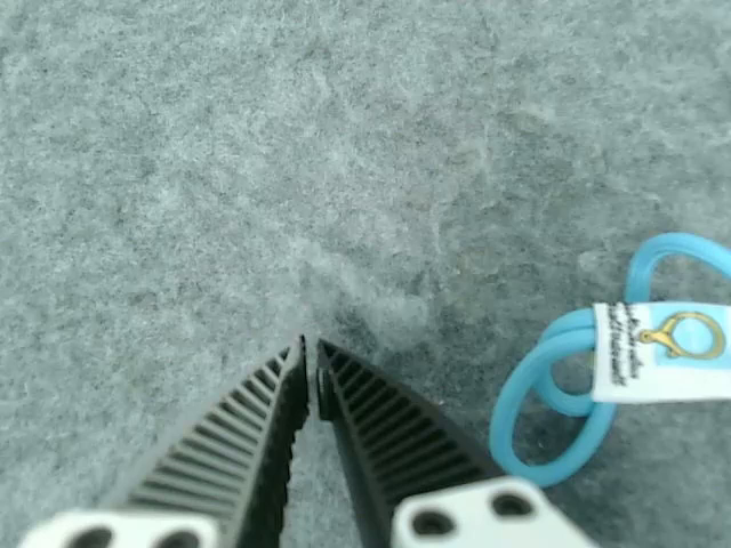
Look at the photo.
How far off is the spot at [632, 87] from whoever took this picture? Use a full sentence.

Looking through the camera, the spot at [632, 87] is about 162 mm away.

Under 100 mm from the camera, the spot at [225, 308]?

no

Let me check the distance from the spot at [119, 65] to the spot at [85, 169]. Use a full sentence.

The estimated distance from the spot at [85, 169] to the spot at [119, 65] is 41 mm.

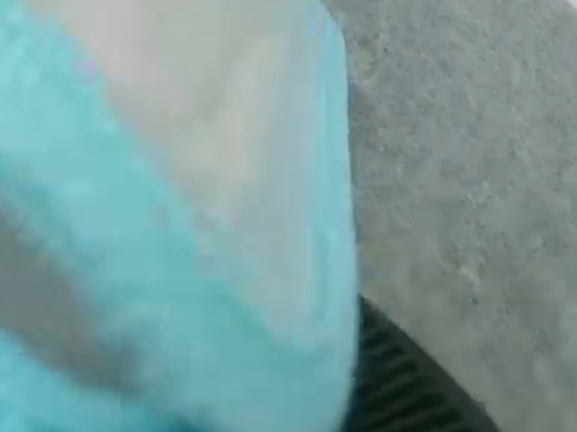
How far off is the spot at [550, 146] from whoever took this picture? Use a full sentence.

Looking through the camera, the spot at [550, 146] is about 276 mm away.

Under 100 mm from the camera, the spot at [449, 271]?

no

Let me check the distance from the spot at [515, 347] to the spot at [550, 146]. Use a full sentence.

The estimated distance from the spot at [550, 146] to the spot at [515, 347] is 96 mm.

